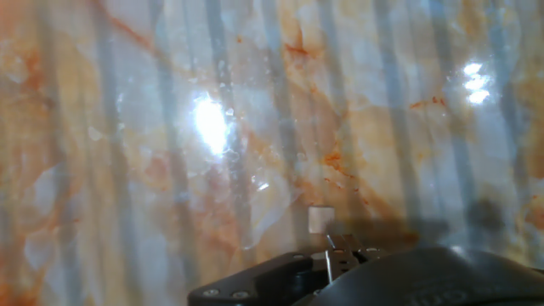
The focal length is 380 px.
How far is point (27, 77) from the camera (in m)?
0.306
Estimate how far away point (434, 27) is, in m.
0.317
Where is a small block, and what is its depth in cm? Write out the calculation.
Pixel: (320, 212)
Endpoints: (321, 206), (321, 233)
Size in the image = 233 - 206 = 27 px
Real size ~ 2.0 cm
Depth = focal length * real size / size in the image = 380 * 2.0 / 27 = 28.1 cm
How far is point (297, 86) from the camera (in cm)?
31.2
